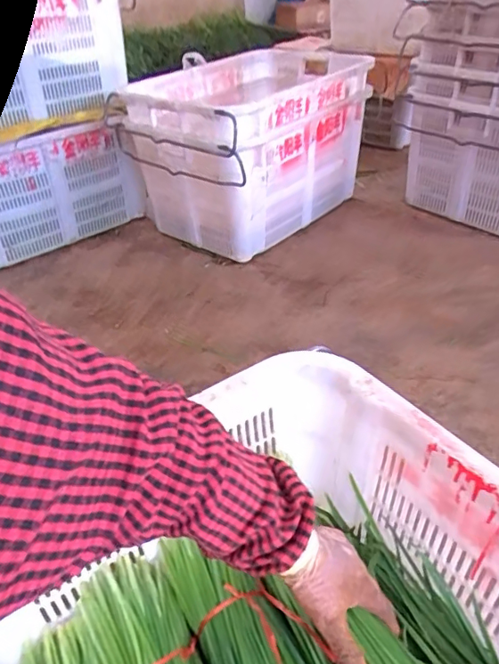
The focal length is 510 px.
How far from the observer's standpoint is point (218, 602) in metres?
0.518

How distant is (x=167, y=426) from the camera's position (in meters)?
0.364

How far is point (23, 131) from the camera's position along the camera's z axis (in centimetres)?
127.8

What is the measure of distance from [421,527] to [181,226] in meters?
1.122

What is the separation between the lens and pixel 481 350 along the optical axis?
43.93 inches

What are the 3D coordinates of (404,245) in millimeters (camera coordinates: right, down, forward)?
(434, -243, 1431)

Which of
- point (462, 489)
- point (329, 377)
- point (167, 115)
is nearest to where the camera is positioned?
point (462, 489)

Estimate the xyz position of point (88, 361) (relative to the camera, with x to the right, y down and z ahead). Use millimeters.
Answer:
(-105, 20, 335)

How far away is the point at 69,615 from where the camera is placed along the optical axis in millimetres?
544

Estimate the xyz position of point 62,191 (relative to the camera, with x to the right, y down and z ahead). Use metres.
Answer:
(-0.521, -0.392, 1.430)

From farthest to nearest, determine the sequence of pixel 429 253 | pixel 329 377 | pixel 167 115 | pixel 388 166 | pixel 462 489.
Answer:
pixel 388 166 → pixel 429 253 → pixel 167 115 → pixel 329 377 → pixel 462 489

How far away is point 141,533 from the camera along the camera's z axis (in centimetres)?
37.2

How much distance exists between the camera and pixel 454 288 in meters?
1.305

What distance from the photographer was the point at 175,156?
1.281 metres

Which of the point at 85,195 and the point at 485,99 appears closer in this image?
the point at 485,99

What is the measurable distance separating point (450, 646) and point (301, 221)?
114.6 cm

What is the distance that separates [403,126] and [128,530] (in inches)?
56.11

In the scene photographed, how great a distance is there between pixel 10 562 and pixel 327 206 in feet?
4.968

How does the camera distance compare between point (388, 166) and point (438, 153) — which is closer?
point (438, 153)

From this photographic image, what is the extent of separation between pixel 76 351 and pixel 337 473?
405mm

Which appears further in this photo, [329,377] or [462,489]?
[329,377]

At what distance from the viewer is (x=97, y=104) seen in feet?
4.475

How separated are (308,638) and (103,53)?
4.524ft
